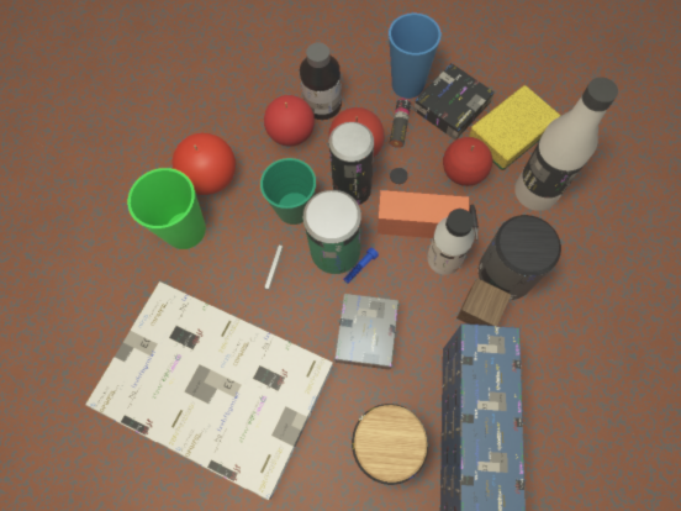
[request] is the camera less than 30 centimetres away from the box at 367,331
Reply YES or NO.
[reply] NO
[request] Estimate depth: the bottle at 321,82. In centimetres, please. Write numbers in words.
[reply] seventy-six centimetres
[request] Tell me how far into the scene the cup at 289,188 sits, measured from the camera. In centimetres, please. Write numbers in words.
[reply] seventy-eight centimetres
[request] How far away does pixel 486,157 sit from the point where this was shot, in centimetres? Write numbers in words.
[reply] seventy-five centimetres
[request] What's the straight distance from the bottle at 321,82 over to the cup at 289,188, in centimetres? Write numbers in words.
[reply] fifteen centimetres
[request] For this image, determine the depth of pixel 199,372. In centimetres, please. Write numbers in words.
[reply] seventy centimetres
